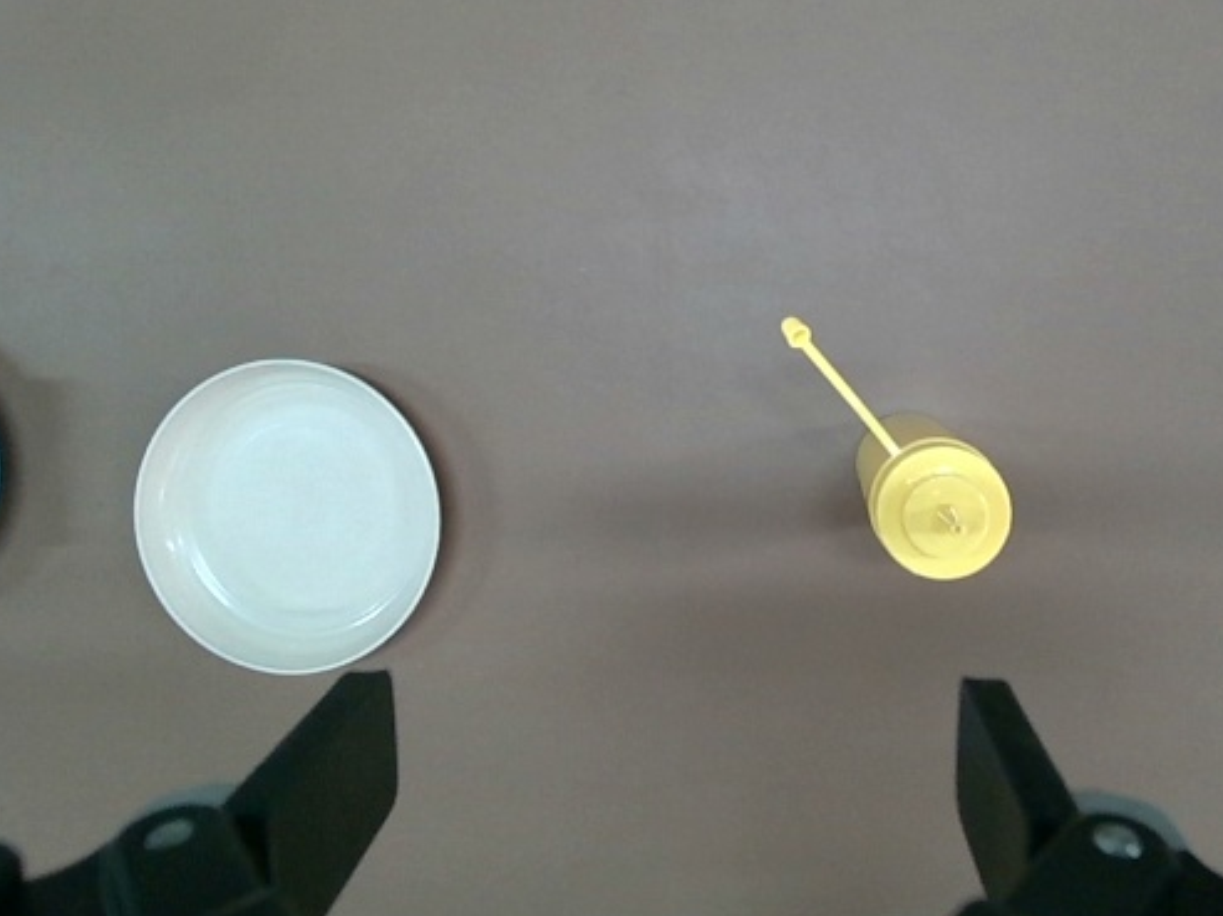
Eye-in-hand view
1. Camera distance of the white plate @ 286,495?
Looks like 61.4 cm.
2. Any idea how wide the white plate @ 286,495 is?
Around 19.4 cm, I'd say.
